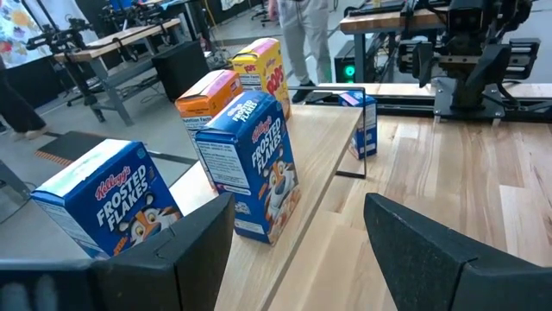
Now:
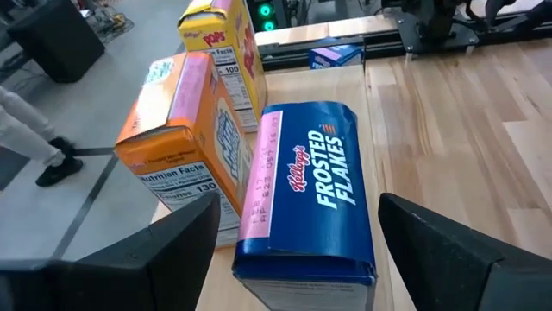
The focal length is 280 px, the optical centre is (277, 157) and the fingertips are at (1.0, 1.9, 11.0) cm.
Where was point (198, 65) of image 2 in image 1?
[227, 75]
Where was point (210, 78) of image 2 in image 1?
[232, 83]
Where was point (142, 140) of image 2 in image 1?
[188, 100]
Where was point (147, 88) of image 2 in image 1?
[200, 81]
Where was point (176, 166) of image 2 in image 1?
[199, 116]
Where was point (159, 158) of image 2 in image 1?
[193, 110]
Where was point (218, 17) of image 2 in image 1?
[253, 57]
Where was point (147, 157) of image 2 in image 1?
[188, 108]
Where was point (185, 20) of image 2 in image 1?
[236, 56]
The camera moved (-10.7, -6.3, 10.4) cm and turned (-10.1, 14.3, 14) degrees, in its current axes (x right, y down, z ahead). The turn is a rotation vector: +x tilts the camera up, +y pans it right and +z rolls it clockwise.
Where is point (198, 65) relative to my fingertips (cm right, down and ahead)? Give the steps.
Same point in image 1: (227, 75)
Lens distortion: small
With the camera's turn undone = (227, 75) rotated by (10.1, -14.3, -14) degrees = (115, 34)
Shift in x = 115 − 198 = -83 px
Pixels from centre = 115 − 277 = -162 px
Depth = (focal length × move right − pixels from centre × move ahead) ÷ shift = (280 × (-10.7) − (-162) × 10.4) ÷ (-83) = (-2996 − (-1684.8)) ÷ (-83) = -1311.2 ÷ (-83) = 15.8 cm
Right of the camera = (x − centre x) × depth ÷ focal length = (198 − 277) × 15.8 ÷ 280 = -4.5 cm
Down from the camera = (y − centre y) × depth ÷ focal length = (65 − 157) × 15.8 ÷ 280 = -5.2 cm
From the fingertips = (right, down, depth) − fingertips = (-4.5, -5.2, 15.8) − (1.0, 1.9, 11.0) = (-5.5, -7.1, 4.8) cm
Between the fingers? no
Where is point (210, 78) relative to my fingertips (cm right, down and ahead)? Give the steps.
Same point in image 1: (232, 83)
Lens distortion: small
With the camera's turn undone = (232, 83) rotated by (10.1, -14.3, -14) degrees = (124, 43)
Shift in x = 124 − 210 = -86 px
Pixels from centre = 124 − 277 = -153 px
Depth = (focal length × move right − pixels from centre × move ahead) ÷ shift = (280 × (-10.7) − (-153) × 10.4) ÷ (-86) = (-2996 − (-1591.2)) ÷ (-86) = -1404.8 ÷ (-86) = 16.3 cm
Right of the camera = (x − centre x) × depth ÷ focal length = (210 − 277) × 16.3 ÷ 280 = -3.9 cm
Down from the camera = (y − centre y) × depth ÷ focal length = (78 − 157) × 16.3 ÷ 280 = -4.6 cm
From the fingertips = (right, down, depth) − fingertips = (-3.9, -4.6, 16.3) − (1.0, 1.9, 11.0) = (-4.9, -6.5, 5.3) cm
Between the fingers? no
